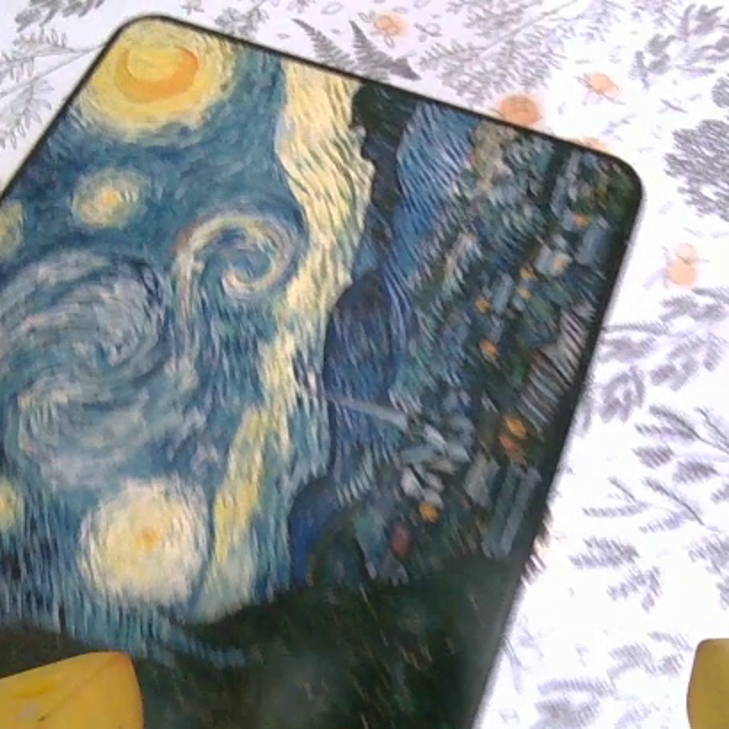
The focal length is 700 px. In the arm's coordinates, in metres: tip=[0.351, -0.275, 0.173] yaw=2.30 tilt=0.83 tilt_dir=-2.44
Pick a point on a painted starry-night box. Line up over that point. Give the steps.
Painted starry-night box: at (233, 409)
Going straight down, the gripper lands at: (401, 689)
Offset right in the picture ≈ -0.044 m
Offset up in the picture ≈ 0.068 m
Picture right, in the arm's axes = (cos(yaw), sin(yaw)) = (cos(2.30), sin(2.30)) = (-0.666, 0.746)
Picture up, in the arm's axes = (-sin(yaw), cos(yaw)) = (-0.746, -0.666)
Move = offset right × picture right + offset up × picture up = -0.044 × (-0.666, 0.746) + 0.068 × (-0.746, -0.666) = (-0.021, -0.078) m
Target = tip + move = (0.351, -0.275) + (-0.021, -0.078) = (0.330, -0.353) m
Distance to move = √((-0.021)² + (-0.078)²) = 0.081 m
Lined up before moving (within 0.02 m)? 0.081 ≥ 0.02, so no
